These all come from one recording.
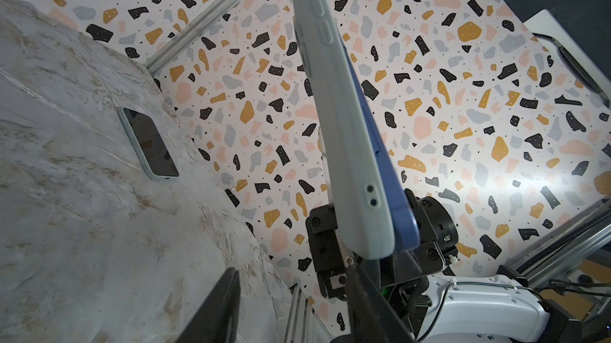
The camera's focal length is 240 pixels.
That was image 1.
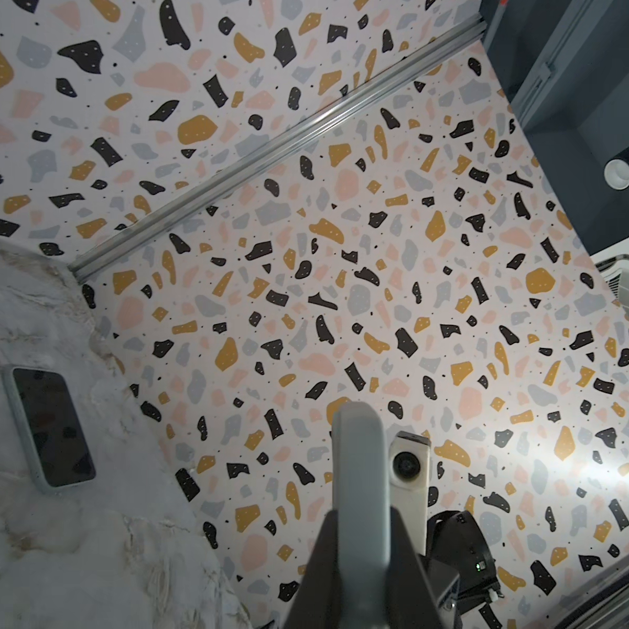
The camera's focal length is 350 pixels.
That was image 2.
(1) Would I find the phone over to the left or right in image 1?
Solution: Left
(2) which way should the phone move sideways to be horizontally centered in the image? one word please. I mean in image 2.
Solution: Right
